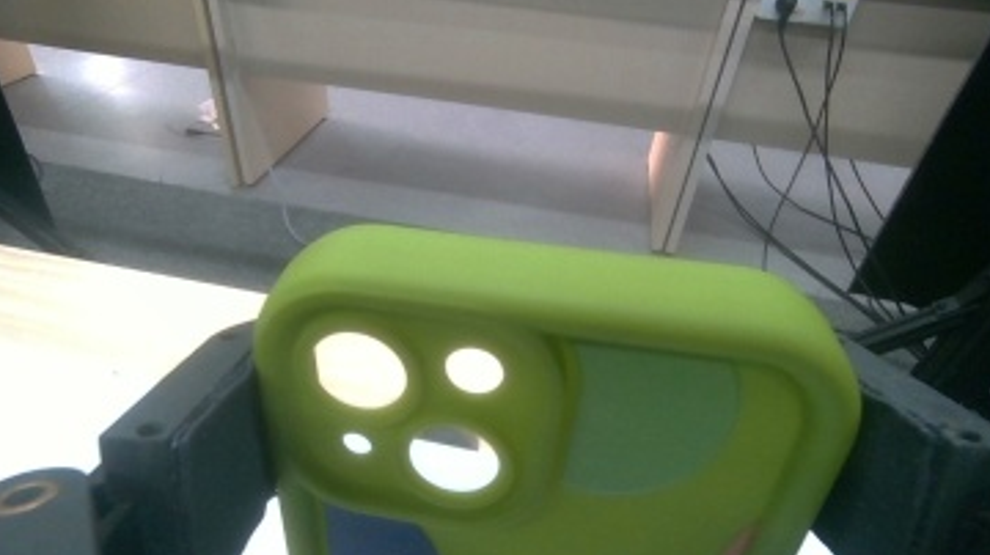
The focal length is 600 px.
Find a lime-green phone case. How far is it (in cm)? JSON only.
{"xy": [565, 413], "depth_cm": 7.7}
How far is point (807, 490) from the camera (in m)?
0.075
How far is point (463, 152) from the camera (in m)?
1.990
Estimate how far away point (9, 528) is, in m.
0.056
